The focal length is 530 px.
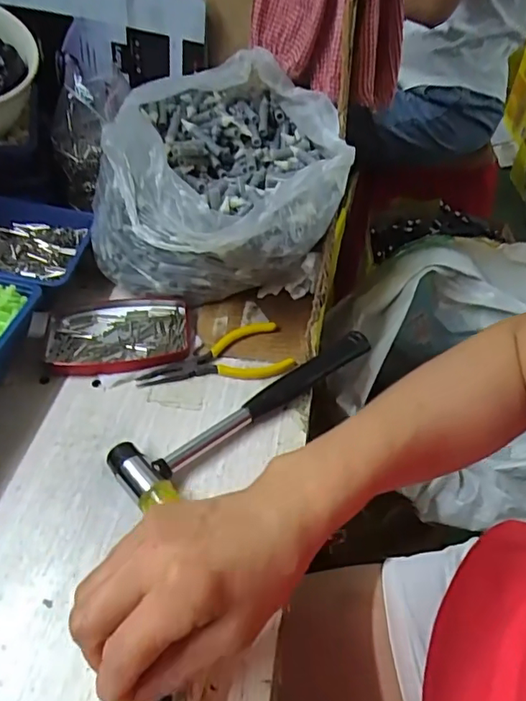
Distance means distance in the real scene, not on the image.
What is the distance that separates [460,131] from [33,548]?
1139 millimetres

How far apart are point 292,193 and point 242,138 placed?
14.0 cm

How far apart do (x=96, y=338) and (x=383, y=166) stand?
33.82 inches

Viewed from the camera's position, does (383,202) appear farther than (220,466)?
Yes

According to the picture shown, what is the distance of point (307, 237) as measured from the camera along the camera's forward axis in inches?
17.74

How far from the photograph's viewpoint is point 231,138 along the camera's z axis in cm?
53.1

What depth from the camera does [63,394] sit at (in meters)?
0.429

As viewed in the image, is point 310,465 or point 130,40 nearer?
point 310,465

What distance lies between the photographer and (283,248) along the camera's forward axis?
0.440 meters

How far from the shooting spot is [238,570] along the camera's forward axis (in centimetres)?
21.8

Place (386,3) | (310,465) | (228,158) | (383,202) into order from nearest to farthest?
(310,465), (386,3), (228,158), (383,202)

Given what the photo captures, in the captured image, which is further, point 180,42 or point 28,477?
point 180,42

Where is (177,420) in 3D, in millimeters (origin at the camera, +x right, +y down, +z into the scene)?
(-67, 54, 412)

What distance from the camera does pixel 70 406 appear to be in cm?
41.9

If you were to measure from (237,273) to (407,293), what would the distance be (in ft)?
0.688

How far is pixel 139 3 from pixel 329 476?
51.5 centimetres

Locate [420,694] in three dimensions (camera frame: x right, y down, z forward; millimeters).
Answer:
(107, 234, 361)

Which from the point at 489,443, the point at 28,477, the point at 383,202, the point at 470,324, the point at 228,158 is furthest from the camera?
the point at 383,202

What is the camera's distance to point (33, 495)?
360 millimetres

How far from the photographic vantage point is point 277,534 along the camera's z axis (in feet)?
0.767

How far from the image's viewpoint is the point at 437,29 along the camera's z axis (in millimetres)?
997

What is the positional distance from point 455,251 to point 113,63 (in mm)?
440

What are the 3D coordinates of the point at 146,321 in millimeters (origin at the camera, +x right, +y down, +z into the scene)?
(-107, -27, 489)
